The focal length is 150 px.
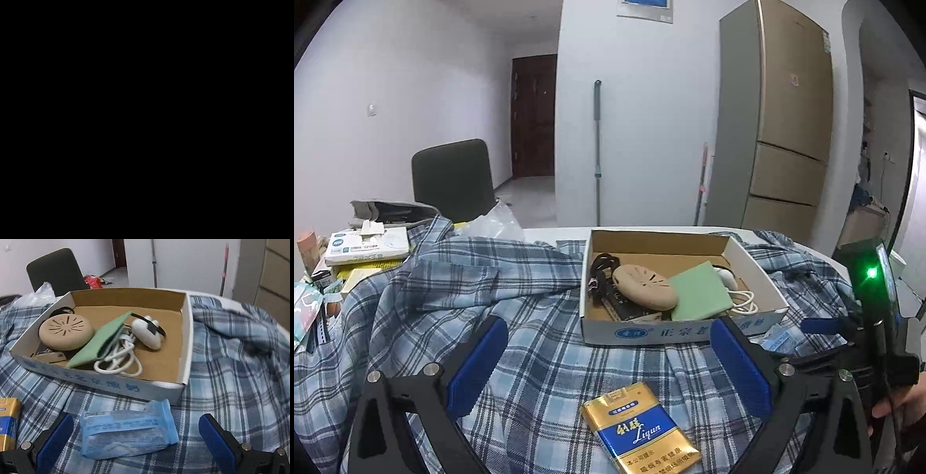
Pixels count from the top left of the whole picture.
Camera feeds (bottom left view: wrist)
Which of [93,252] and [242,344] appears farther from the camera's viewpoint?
[93,252]

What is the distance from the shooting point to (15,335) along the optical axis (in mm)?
224

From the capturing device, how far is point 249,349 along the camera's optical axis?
0.19 m

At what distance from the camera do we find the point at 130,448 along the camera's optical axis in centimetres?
10.0

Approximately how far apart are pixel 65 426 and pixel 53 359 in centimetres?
12.8

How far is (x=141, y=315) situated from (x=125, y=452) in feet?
0.70

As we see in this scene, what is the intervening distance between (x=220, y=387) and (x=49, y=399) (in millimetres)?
196

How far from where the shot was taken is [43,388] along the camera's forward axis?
0.518 feet

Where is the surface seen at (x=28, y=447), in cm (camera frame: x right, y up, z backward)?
(-6.3, -4.7, -5.0)

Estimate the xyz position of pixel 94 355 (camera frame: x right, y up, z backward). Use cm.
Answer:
(-4.8, 0.1, -13.6)

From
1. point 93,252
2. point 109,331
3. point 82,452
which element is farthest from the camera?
point 93,252

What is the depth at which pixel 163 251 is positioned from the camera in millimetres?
996

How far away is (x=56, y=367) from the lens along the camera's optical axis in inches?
5.33

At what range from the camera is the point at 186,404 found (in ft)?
0.47

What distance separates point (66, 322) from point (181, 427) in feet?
0.68

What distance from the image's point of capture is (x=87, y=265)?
2.39m

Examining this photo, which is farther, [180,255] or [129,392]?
[180,255]
